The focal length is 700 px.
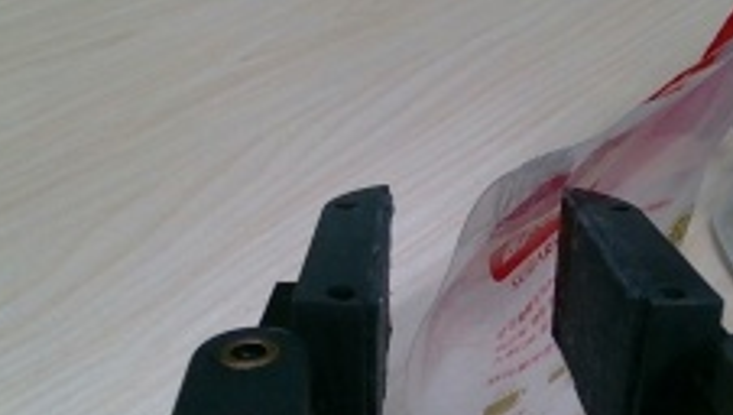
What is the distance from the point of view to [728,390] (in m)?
0.069

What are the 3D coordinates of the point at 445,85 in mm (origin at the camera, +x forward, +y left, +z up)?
(404, -46, 69)

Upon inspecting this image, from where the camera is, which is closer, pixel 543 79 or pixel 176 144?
pixel 176 144

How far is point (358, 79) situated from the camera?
0.404 meters

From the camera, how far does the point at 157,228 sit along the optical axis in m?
0.331

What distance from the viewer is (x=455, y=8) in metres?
0.453

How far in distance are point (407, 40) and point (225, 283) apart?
0.197 metres

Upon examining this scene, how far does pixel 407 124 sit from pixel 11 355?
21.5 centimetres

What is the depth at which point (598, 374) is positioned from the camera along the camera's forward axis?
0.292 feet

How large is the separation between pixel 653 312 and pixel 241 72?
0.352 m

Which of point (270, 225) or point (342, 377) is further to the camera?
point (270, 225)

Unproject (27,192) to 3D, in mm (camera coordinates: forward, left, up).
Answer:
(341, 157, 6)

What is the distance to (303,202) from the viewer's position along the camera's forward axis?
1.131ft

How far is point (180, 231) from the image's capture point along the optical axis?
0.330 m

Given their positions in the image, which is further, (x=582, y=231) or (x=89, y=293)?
(x=89, y=293)

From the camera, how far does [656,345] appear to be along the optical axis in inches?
3.01

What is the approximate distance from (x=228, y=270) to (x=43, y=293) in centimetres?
7.6

